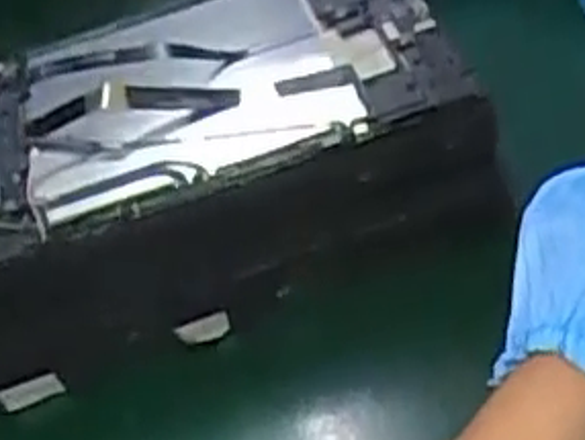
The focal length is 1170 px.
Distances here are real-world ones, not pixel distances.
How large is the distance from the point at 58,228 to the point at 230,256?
0.219ft

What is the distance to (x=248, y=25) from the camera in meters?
0.570

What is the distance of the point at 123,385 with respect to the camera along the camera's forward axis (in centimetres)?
49.6

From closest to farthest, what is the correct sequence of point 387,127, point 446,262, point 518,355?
point 518,355 < point 387,127 < point 446,262

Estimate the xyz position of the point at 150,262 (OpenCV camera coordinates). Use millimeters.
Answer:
(-55, 17, 459)

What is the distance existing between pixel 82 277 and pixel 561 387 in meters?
0.198

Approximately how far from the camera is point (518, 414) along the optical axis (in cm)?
35.3

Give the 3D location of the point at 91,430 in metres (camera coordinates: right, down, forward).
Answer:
(-0.086, 0.090, 0.504)

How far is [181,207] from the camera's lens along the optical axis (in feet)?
1.461

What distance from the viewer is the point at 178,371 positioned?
1.637 feet

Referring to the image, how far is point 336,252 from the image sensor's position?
475mm

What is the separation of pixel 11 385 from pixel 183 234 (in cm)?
10.0

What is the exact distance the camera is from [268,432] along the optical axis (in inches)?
20.77

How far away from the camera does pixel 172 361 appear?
19.48 inches

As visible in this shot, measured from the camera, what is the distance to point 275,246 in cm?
46.6

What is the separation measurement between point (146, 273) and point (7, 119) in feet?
0.334

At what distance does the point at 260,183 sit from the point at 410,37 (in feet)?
0.304

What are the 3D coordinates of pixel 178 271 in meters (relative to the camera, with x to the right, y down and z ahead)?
(-0.045, 0.020, 0.466)

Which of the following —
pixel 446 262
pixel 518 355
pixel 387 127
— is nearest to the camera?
pixel 518 355

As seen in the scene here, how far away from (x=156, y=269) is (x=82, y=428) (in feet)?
0.291

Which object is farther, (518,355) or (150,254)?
(150,254)

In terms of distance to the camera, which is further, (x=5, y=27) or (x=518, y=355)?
(x=5, y=27)

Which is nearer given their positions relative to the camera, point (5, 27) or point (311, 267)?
point (311, 267)
